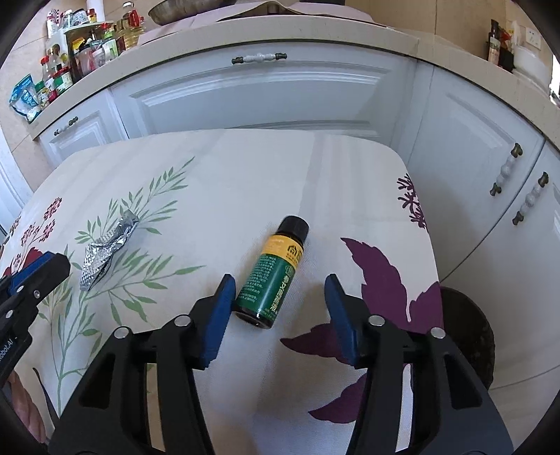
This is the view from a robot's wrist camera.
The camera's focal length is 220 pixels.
Operator: Guess how far the point at <393, 191> is from the lens. (Unit: inches)
Robot: 7.1in
Operator: Of the point at <393, 180> and the foil at <105, 248>, which has the smaller depth?
Robot: the foil at <105, 248>
Operator: Work out how far the point at <280, 308> is from the camera's viewpoint. (Unit: inches)
Robot: 4.3in
Operator: Now find how far the point at <401, 173> is from the foil at <105, 248>. (Unit: inches)
Robot: 11.6in
Operator: Work out whether the point at <199, 320> or the point at <401, 173> is the more distant one.
Robot: the point at <401, 173>
Operator: Estimate the distance that separates the point at <199, 320> and the point at <280, 308>. (Unit: inches)
Robot: 1.8in
Operator: Of the point at <191, 83> and the point at <291, 197>, which lies nearer to the camera?
Robot: the point at <291, 197>
